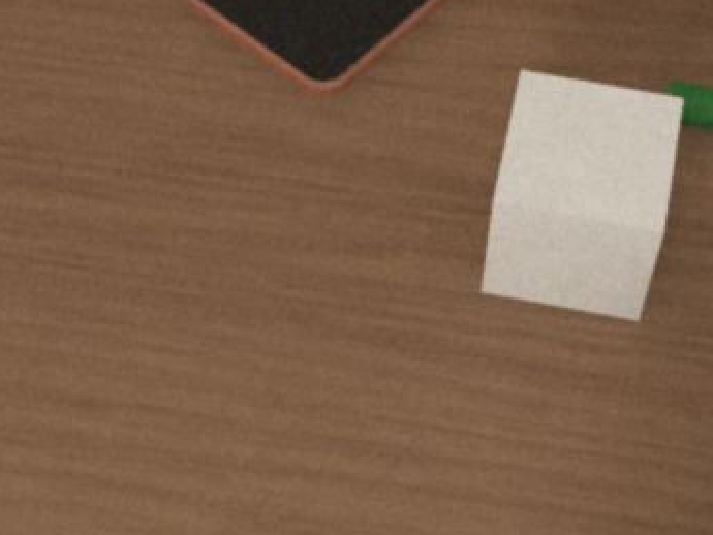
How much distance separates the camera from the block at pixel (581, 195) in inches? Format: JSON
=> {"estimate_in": 20.2}
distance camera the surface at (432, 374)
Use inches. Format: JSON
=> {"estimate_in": 21.2}
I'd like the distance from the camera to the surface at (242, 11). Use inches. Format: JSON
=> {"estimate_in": 24.0}
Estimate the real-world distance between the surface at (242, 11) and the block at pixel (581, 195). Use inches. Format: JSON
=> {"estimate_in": 6.3}
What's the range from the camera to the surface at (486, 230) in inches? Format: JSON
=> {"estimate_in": 22.4}
